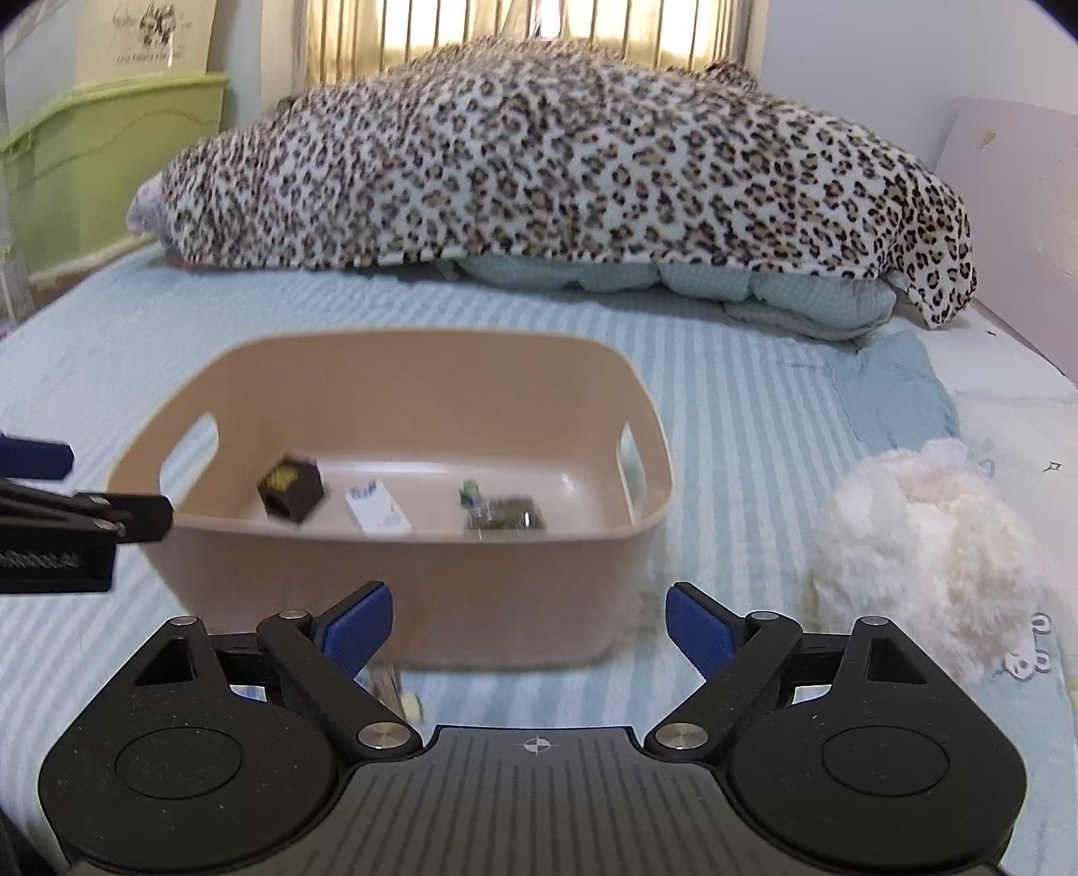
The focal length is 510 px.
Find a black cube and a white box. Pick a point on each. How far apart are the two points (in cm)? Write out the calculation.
Black cube: at (290, 487), depth ≈ 32.5 cm
White box: at (378, 509), depth ≈ 33.5 cm
Offset in the image plane ≈ 6.6 cm
Depth offset = 33.5 − 32.5 = 1.0 cm
Total distance = √(offset in the image plane² + depth offset²) = √(6.6² + 1.0²) = 6.7 cm
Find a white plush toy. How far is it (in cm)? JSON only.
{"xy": [930, 553], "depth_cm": 21.4}
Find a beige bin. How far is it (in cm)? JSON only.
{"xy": [418, 580], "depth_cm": 19.7}
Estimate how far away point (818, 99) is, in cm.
85.2
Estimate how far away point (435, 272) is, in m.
0.710
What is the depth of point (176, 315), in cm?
59.7
